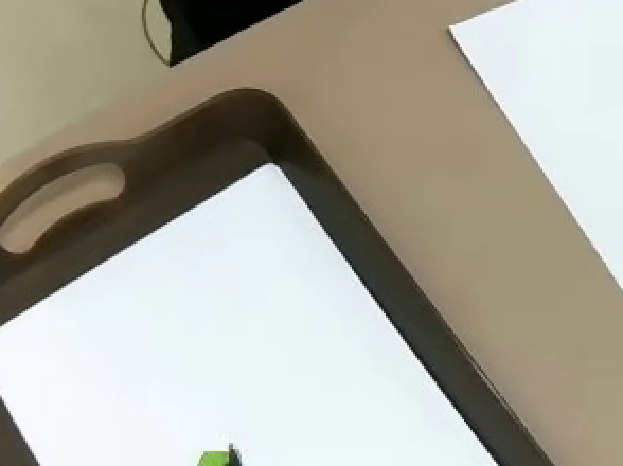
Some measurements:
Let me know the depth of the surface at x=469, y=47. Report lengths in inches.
~20.1 inches
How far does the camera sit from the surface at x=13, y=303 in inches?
~16.9 inches
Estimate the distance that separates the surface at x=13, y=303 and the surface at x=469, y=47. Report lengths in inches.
~13.4 inches
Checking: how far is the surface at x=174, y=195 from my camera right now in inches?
~18.0 inches
